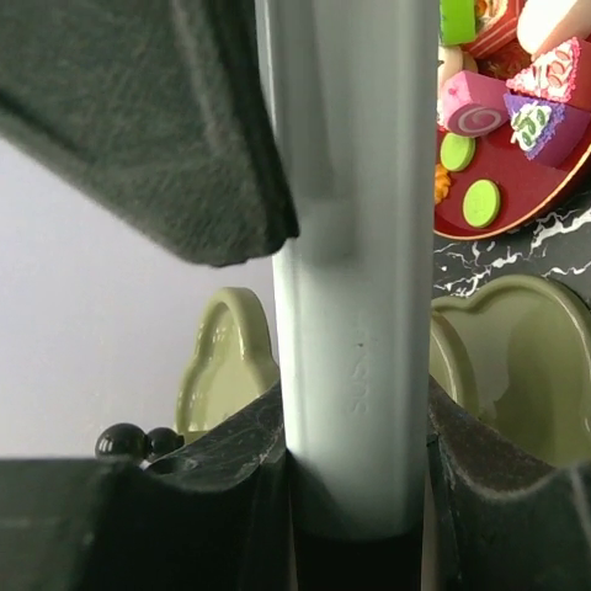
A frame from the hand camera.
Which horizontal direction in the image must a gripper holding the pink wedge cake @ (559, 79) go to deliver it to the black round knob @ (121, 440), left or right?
left
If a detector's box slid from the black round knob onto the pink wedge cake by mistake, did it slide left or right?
right
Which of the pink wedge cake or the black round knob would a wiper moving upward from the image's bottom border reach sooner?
the black round knob
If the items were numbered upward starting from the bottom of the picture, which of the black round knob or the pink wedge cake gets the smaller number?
the black round knob
